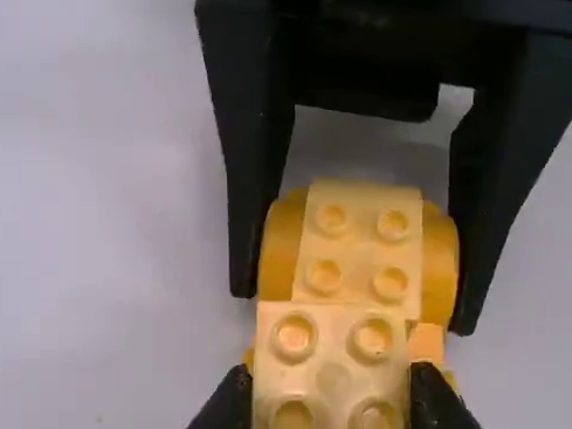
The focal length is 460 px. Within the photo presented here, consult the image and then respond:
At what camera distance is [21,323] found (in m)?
0.150

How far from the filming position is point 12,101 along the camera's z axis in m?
0.197

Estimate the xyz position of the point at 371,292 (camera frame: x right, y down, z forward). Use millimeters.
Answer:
(21, 19, 110)

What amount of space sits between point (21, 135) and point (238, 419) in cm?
16.0

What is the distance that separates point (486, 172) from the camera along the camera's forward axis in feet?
0.388

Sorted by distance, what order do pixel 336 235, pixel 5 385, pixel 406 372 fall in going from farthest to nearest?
pixel 5 385, pixel 336 235, pixel 406 372

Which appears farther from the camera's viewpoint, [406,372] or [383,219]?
[383,219]

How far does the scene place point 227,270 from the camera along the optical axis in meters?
0.159

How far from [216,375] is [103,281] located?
0.166ft

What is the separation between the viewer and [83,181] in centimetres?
17.7

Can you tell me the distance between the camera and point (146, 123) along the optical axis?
191 millimetres

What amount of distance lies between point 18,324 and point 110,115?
0.088 metres

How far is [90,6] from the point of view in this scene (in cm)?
22.7

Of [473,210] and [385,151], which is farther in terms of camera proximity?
[385,151]

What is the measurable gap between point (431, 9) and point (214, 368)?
11.8 cm

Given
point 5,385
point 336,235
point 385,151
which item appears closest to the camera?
point 336,235

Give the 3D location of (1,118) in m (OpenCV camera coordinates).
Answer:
(-0.112, -0.038, 0.192)

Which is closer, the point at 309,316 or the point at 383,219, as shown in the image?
the point at 309,316

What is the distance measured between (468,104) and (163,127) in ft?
0.431

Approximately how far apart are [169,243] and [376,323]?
0.300ft

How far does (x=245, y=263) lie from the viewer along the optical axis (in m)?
0.128

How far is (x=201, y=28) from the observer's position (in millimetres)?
114

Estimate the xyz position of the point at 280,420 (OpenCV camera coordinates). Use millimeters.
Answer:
(-1, 40, 88)
